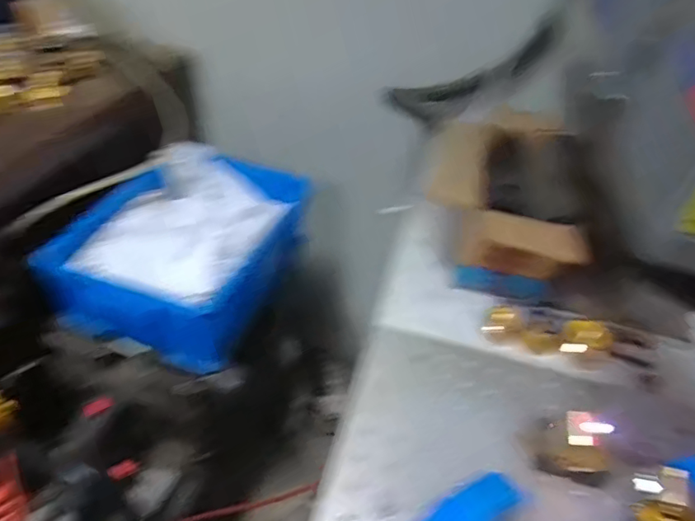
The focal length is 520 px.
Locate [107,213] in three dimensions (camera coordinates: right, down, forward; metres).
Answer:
(-0.368, -0.073, 0.805)

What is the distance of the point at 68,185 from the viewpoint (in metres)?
0.772

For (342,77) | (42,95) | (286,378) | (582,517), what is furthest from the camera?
(286,378)

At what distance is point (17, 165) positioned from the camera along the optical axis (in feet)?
2.373

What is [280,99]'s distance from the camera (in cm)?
117.1

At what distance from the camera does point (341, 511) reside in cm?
39.9

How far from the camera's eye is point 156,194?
0.826 meters

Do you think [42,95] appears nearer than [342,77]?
Yes

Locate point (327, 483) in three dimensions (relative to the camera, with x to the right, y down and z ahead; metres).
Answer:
(-0.016, 0.175, 0.413)

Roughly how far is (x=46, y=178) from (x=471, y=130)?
59.3 centimetres

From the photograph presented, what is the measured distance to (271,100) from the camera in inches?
46.46

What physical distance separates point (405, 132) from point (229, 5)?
1.622ft

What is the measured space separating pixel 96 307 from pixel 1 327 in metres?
0.144

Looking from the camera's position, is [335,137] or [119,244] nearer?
[119,244]

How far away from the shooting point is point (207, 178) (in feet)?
2.764

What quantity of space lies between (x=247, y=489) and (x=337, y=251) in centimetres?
54.7

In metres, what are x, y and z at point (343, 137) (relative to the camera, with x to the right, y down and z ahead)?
(-0.009, -0.263, 1.117)

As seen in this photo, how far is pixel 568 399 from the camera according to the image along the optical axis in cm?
48.0

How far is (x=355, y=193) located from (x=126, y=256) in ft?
1.675

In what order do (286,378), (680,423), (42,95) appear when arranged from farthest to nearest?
(286,378), (42,95), (680,423)

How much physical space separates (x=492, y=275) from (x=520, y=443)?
18.7 centimetres

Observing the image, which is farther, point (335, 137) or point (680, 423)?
point (335, 137)

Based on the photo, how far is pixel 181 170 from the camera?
0.843 m
